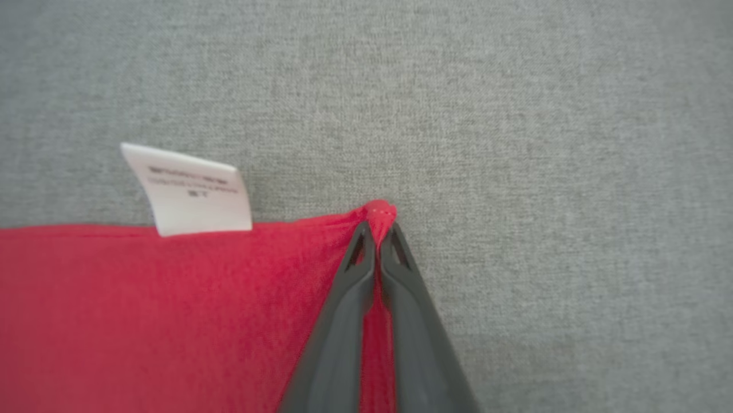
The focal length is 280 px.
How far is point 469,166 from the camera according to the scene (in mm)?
101

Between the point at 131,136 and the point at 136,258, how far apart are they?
4.3 centimetres

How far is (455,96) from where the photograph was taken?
106mm

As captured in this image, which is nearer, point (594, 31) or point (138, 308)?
point (138, 308)

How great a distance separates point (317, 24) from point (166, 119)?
67 millimetres

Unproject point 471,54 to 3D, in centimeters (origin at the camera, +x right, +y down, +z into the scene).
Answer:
(4.1, -6.0, 11.1)

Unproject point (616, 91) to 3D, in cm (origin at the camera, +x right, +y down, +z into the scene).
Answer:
(10.2, -4.6, 11.1)

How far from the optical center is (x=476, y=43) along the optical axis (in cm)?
11.2

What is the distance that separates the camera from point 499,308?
9.3 cm

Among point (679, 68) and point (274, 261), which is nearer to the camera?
point (274, 261)

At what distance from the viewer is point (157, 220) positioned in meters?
0.084

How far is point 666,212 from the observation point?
0.338 feet

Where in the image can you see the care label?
(192, 193)

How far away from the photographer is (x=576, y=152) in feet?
0.344

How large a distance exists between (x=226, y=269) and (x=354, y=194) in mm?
47

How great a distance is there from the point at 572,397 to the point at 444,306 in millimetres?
53

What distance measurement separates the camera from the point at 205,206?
0.272 feet
